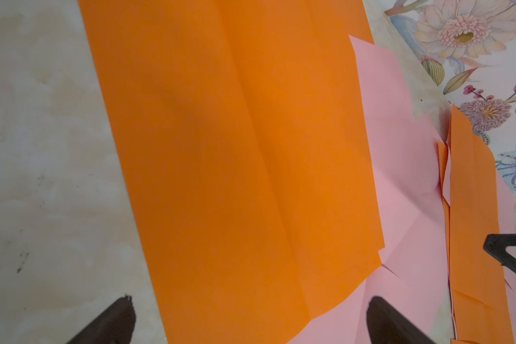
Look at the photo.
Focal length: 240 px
1. For the orange sheet at (224,58), what's the left/right correction for the gripper?
Left by 2.2 cm
2. Would the gripper still be short of the orange sheet at (224,58) after advancing 20 cm in the direction it points? True or false?
False
3. In the wrist-mounted camera's frame, is an up or a down shift needed to point at the orange sheet at (224,58)?
Up
